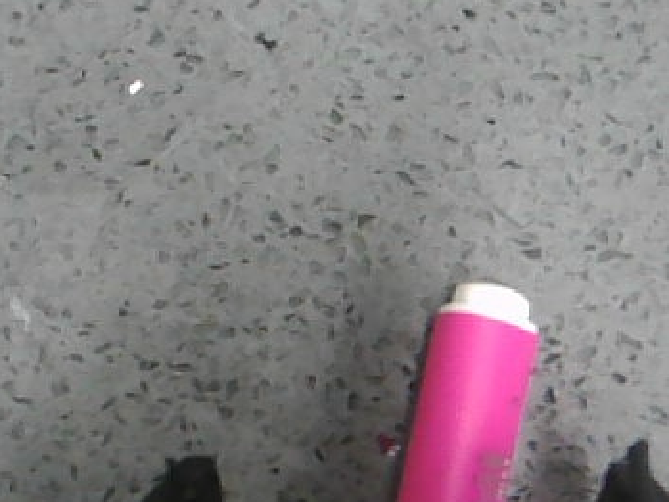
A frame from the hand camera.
**I want to know how far the surface at (257,200) is from the camera. Tell me briefly.**
It's roughly 16.0 centimeters from the lens.

**The surface at (491,215) and the surface at (257,102): distance? Tell me briefly.**
It's about 4.5 centimeters.

**Range to the surface at (668,133)? Tell me briefly.**
14.9 centimeters, roughly.

**Give the 3D distance separating the surface at (334,186) and the surface at (474,365). Tell me briefly.**
Close to 4.2 centimeters.

